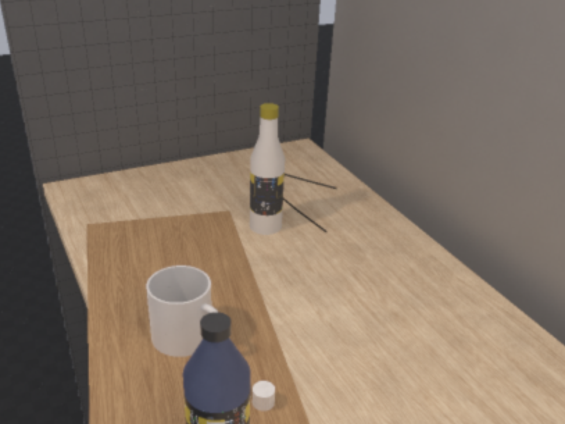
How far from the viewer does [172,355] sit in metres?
0.867

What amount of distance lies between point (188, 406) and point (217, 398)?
4.5 cm

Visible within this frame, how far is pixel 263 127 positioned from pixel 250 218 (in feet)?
0.589

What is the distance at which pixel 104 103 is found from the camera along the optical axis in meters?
1.275

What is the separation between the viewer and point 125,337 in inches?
35.35

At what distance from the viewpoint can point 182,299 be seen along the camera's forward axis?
0.923 metres

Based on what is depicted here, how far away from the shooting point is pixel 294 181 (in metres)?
1.336

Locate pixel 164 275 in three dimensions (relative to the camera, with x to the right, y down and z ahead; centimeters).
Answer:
(-16.7, 9.0, 89.0)

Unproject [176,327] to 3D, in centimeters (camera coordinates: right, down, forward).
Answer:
(-14.2, 15.5, 84.1)

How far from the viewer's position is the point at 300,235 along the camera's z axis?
1154 millimetres

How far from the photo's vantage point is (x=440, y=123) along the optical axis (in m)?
1.164

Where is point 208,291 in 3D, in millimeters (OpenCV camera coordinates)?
(-100, 107, 850)

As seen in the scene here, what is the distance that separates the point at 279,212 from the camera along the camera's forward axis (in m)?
1.142

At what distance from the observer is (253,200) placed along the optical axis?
3.703ft

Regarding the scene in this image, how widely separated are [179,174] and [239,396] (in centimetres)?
78.8
